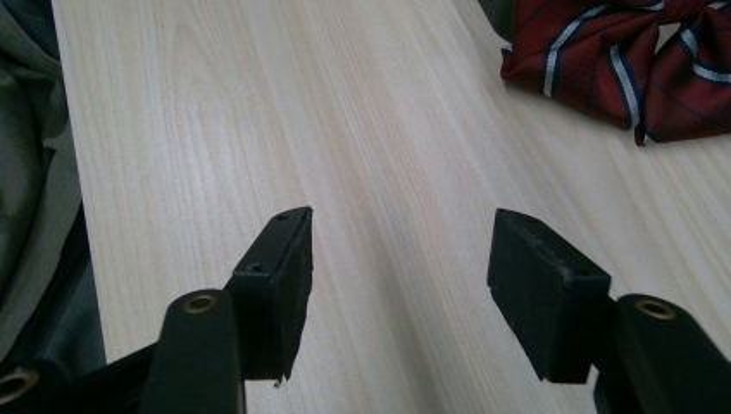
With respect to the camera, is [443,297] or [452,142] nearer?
[443,297]

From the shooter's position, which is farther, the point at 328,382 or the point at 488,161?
the point at 488,161

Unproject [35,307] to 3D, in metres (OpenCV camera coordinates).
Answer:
(-0.227, 0.070, 0.257)

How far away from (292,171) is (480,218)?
0.302 ft

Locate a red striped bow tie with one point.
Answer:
(621, 59)

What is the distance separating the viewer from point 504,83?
0.191m

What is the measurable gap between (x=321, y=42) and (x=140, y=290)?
15.4 centimetres

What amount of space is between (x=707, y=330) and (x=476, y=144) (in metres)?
0.123

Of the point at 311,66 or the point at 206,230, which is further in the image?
the point at 311,66

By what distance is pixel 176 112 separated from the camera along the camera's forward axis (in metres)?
0.196

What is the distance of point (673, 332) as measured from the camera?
6.0 cm

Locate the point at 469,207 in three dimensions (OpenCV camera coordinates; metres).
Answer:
(0.049, 0.001, 0.174)

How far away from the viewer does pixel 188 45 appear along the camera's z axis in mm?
207

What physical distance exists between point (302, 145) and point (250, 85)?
46 mm

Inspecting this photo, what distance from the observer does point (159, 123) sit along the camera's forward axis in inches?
7.67

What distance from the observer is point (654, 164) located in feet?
0.574

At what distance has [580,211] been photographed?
0.171 metres

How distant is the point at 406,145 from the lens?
0.184m
